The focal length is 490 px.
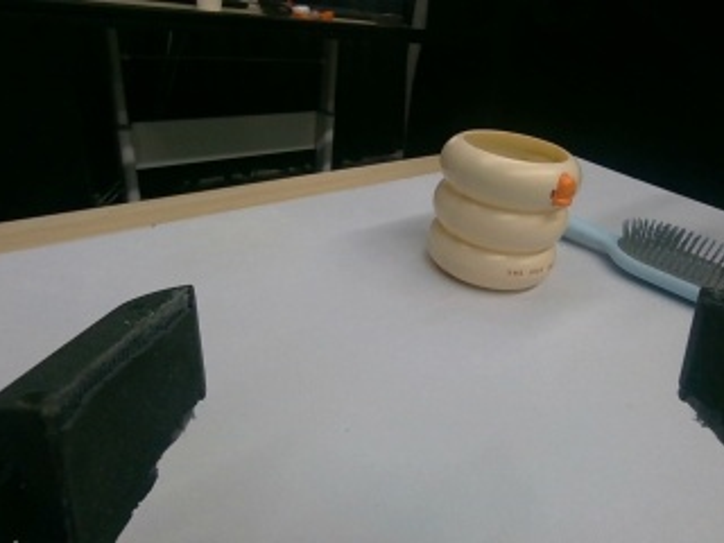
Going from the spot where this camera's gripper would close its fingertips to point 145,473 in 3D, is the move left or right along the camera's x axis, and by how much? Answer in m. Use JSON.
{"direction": "left", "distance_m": 0.049}

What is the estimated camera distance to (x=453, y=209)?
1.140 ft

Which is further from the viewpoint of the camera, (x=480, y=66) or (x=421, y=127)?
(x=421, y=127)

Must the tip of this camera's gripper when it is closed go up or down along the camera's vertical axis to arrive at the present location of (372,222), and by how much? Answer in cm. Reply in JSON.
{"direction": "up", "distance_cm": 5.2}

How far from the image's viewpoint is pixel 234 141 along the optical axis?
1762 millimetres

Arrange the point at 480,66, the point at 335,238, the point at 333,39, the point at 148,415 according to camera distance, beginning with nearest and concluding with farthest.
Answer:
the point at 148,415 → the point at 335,238 → the point at 333,39 → the point at 480,66

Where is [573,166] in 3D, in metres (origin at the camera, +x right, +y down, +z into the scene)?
(0.146, -0.073, 0.328)

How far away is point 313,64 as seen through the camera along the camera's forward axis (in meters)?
1.843

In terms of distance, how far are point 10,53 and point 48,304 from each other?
114.1 centimetres

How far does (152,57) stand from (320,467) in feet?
5.128

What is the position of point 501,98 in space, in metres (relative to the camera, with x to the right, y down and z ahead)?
(0.404, -0.501, 1.392)

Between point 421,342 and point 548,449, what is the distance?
9.7 centimetres

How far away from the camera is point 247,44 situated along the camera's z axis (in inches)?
65.94

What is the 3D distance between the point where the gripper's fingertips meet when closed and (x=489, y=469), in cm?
14.9

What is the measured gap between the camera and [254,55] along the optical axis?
1.698m

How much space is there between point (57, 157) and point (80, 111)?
0.417ft

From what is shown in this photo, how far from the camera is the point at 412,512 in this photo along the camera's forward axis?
20.5 centimetres

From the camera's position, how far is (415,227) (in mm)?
450

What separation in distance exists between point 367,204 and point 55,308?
275 mm

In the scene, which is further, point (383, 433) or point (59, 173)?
point (59, 173)

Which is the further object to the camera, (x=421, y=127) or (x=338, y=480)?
(x=421, y=127)

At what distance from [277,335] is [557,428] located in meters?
0.166

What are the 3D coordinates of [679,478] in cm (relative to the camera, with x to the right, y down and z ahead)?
(15.7, 10.3, 23.0)

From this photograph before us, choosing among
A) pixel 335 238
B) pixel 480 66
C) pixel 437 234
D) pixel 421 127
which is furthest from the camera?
pixel 421 127

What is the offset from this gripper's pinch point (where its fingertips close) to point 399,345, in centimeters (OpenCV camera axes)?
(0.5, 3.8, 18.8)

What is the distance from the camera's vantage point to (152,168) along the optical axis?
1.707 m

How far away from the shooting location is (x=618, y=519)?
208 millimetres
